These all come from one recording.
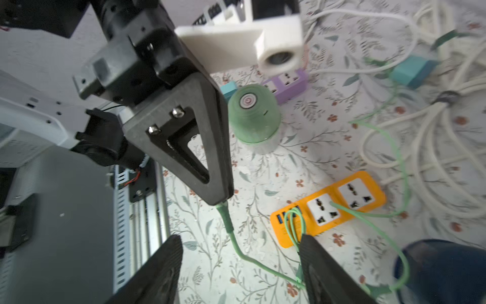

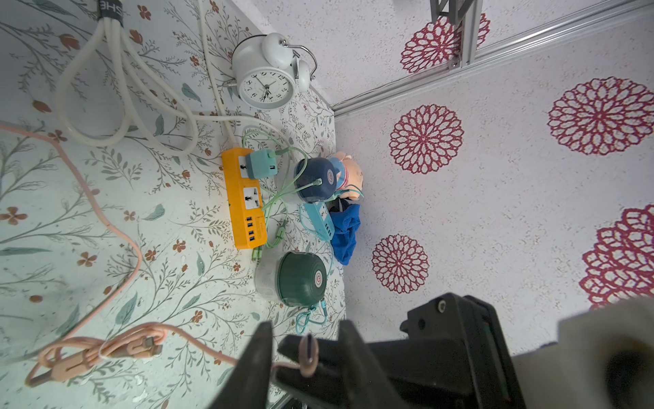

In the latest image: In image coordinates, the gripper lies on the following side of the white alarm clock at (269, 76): right.
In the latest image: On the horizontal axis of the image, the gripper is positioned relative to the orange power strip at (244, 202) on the right.
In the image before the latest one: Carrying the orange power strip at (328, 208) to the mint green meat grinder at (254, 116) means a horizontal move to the left in the frame.
